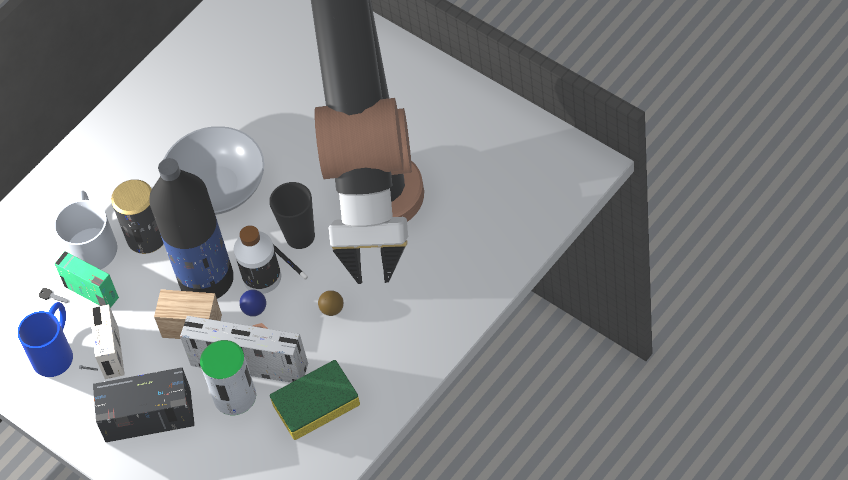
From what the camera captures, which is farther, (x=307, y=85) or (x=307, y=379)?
(x=307, y=85)

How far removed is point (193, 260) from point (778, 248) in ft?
4.229

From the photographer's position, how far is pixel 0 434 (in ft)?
13.858

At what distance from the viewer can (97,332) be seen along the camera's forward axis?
348.6 centimetres

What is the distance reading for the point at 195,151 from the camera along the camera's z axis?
3716 mm

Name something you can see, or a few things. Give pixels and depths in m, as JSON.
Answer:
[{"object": "bowl", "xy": [221, 164], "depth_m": 3.715}]

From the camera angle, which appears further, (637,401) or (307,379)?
(637,401)

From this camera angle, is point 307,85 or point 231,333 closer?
point 231,333

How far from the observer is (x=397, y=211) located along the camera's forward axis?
11.792 feet

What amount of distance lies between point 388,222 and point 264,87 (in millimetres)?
715

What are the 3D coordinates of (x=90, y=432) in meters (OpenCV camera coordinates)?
(-0.507, 0.293, 3.474)

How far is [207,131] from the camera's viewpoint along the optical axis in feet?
12.167

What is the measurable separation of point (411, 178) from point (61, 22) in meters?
0.649

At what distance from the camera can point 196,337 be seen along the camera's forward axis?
3.439m

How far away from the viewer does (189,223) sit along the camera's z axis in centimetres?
339.8

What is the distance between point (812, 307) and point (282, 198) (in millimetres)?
1139

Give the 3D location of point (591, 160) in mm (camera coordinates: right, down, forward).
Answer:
(268, -127, 3652)

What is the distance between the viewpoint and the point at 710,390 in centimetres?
412.6
